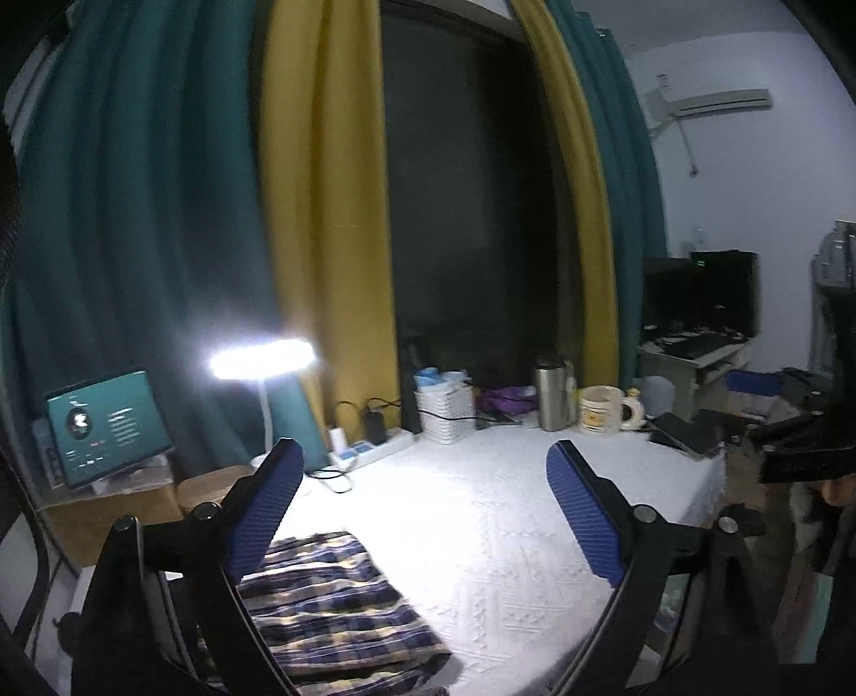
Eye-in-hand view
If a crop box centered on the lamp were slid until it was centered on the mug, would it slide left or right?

right

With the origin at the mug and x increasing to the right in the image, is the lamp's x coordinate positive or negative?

negative

